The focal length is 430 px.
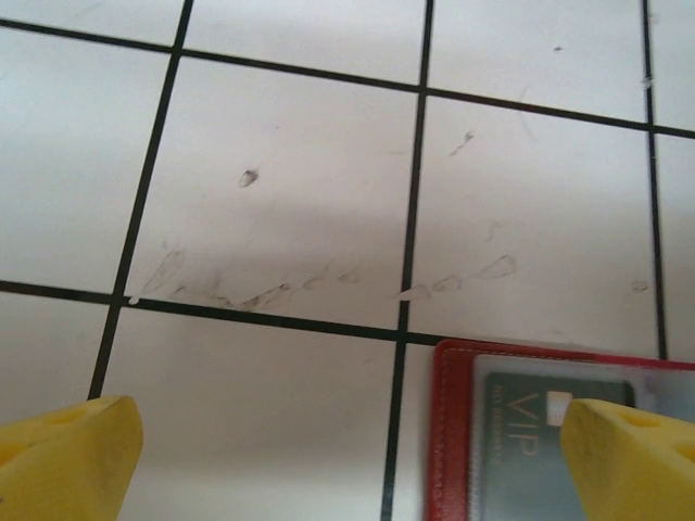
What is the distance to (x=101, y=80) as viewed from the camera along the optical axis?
0.537ft

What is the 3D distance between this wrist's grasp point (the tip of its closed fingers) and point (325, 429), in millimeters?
55

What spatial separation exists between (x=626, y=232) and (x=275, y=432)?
0.505 feet

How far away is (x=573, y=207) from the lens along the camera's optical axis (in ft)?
0.56

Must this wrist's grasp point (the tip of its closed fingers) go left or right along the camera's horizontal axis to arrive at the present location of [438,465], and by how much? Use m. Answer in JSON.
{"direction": "right", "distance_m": 0.029}

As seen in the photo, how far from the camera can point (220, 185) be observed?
159 mm

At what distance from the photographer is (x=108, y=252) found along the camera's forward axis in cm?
15.0

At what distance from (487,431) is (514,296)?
0.05m

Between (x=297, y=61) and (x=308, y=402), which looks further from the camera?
(x=297, y=61)

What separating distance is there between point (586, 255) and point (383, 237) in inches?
3.16

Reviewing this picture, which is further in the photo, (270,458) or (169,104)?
(169,104)

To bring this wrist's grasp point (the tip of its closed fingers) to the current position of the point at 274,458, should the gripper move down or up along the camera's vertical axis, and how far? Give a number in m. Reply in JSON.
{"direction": "down", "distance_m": 0.030}

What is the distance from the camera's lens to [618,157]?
0.18 metres

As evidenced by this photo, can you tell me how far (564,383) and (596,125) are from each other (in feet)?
0.36

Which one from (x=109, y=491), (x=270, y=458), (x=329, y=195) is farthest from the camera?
(x=329, y=195)

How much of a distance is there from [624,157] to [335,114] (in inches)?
4.79

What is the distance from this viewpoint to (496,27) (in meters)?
0.19

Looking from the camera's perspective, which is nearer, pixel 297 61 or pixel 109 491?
pixel 109 491

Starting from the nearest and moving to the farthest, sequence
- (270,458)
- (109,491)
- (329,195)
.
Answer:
1. (109,491)
2. (270,458)
3. (329,195)

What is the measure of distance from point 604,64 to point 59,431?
230 millimetres

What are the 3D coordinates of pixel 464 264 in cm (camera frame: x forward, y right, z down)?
(16.1, 4.4, 0.0)

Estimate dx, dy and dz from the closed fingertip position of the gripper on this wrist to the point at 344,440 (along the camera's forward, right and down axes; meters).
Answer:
(0.050, -0.002, 0.025)

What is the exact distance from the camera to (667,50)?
191mm

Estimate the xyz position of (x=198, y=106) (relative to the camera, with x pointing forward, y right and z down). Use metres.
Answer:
(0.165, -0.057, -0.060)

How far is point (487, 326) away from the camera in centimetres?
15.6

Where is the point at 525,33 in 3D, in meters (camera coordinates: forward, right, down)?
(0.186, 0.079, -0.101)

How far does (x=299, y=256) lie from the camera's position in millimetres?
156
